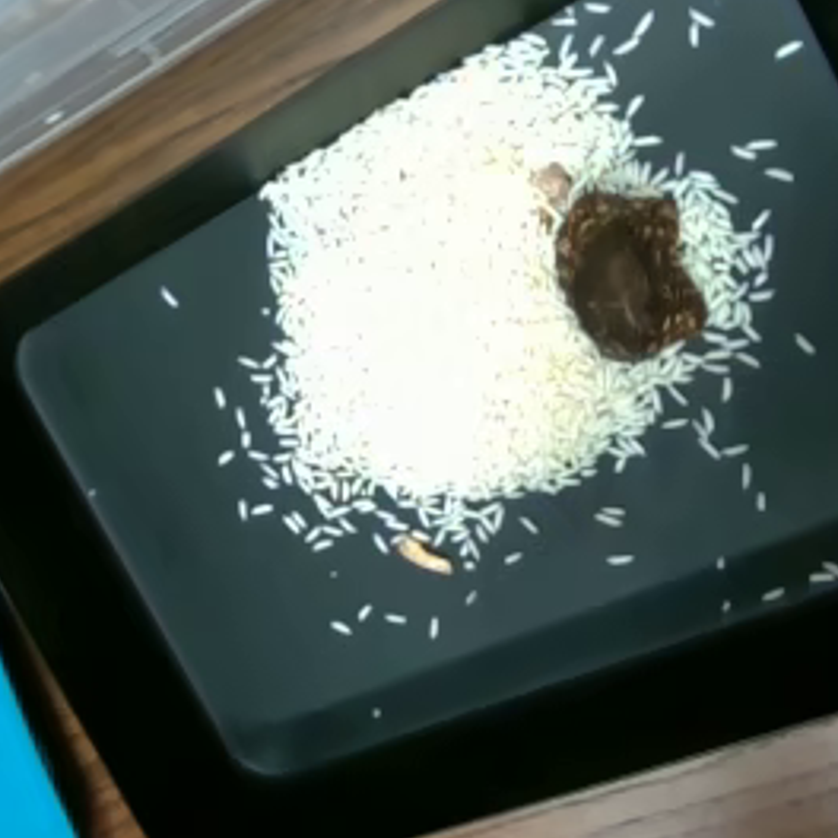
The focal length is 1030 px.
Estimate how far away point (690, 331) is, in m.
0.263
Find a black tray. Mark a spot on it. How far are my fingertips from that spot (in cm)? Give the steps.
Where the fingertips would meet: pixel (360, 740), depth: about 9.5 cm
Black tray: pixel (303, 744), depth: about 33.1 cm
Forward = object depth - fingertip depth = 33.1 - 9.5 = 23.6 cm
Right of the fingertips: about -1.9 cm
Down from the fingertips: about 8.8 cm
Straight-line distance = sqrt(forward^2 + right^2 + down^2) = sqrt(23.6^2 + (-1.9)^2 + 8.8^2) = 25.3 cm
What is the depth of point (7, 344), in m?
0.323
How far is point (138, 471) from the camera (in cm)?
32.5
